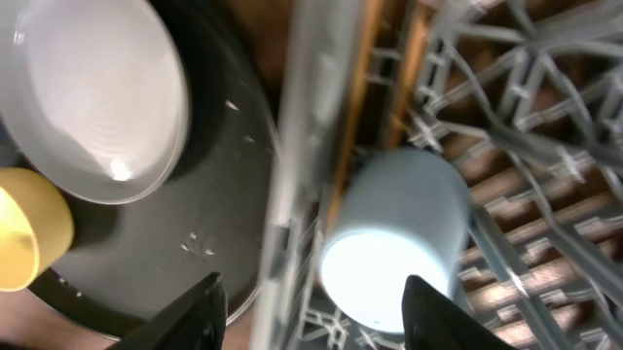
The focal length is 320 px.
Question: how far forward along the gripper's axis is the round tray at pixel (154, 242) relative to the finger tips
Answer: about 17.3cm

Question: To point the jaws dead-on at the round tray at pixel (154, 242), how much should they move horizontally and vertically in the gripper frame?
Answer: left 14.9cm / down 11.3cm

